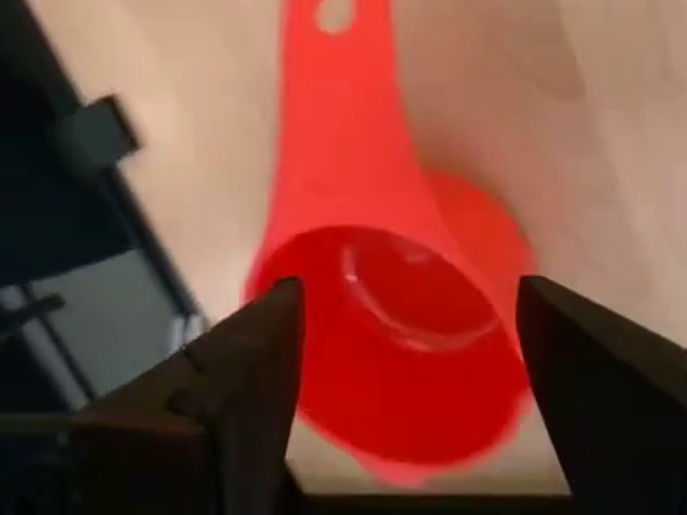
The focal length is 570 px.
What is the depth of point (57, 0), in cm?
23.4
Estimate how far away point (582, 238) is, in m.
0.182
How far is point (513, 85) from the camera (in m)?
0.171
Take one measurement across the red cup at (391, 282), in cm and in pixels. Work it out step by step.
Real size ≈ 13.9 cm
Endpoints: (283, 47), (473, 460)
Apparent size = √((473 − 283)² + (460 − 47)²) = 455 px
